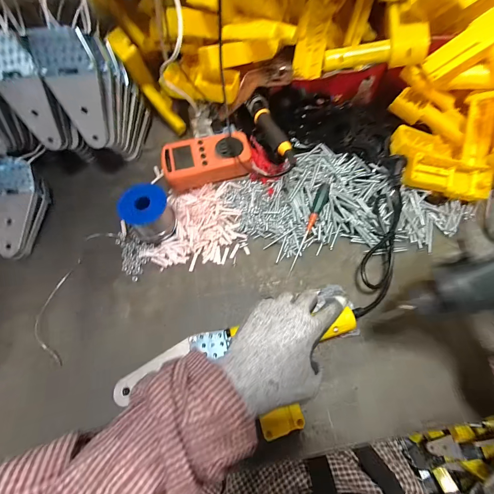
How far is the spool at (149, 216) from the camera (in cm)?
37.6
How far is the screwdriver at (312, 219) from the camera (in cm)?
37.9
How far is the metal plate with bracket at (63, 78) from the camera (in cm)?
35.1
